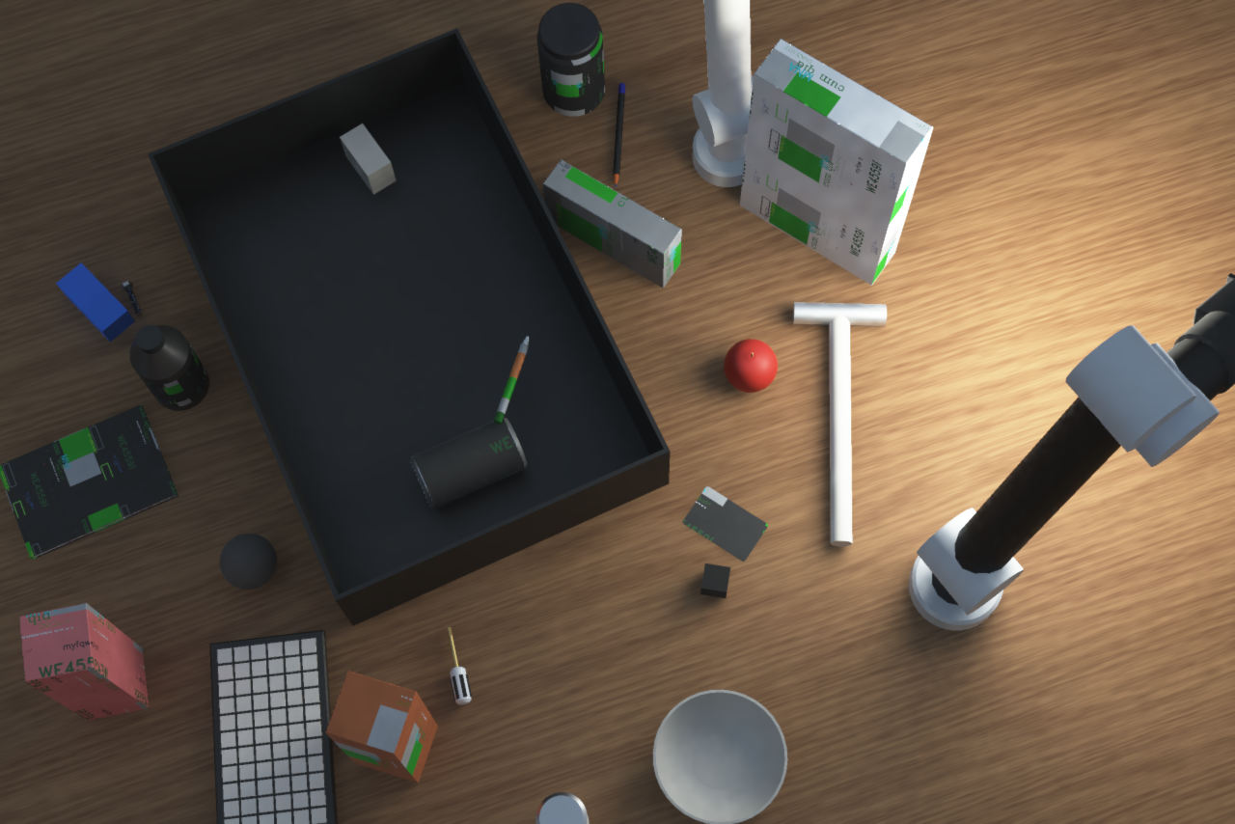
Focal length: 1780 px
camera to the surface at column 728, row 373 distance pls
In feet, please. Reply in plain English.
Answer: Roughly 6.9 ft from the viewpoint.
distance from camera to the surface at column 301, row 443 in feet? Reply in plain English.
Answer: Its depth is about 6.9 ft.
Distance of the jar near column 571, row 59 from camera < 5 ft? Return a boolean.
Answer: false
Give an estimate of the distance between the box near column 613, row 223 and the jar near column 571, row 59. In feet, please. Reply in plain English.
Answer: I get 0.7 ft.
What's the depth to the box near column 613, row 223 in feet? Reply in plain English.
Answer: The box near column 613, row 223 sits about 6.9 ft away.
